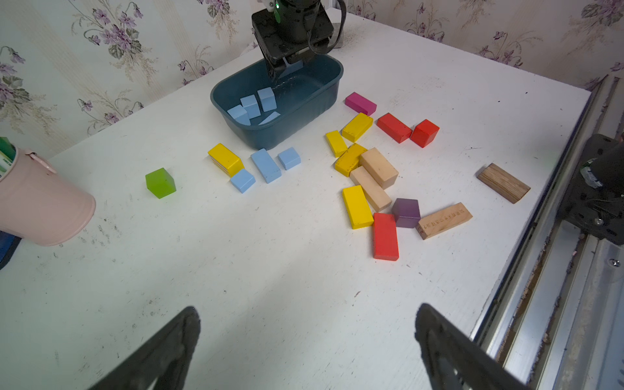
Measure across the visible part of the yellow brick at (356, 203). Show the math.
Physical size ~ 6.2 cm
Endpoints: (351, 187), (364, 227)
Size in the image = sqrt((364 - 351)**2 + (227 - 187)**2) = 42 px
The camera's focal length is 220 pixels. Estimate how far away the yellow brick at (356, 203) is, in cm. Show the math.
Depth = focal length * physical size / size in the image = 220 * 6.2 / 42 = 32.5 cm
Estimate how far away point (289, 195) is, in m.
0.36
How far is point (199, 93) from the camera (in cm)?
52.3
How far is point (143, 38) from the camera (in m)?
0.46
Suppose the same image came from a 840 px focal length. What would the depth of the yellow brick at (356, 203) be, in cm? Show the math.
Depth = focal length * physical size / size in the image = 840 * 6.2 / 42 = 124.0 cm
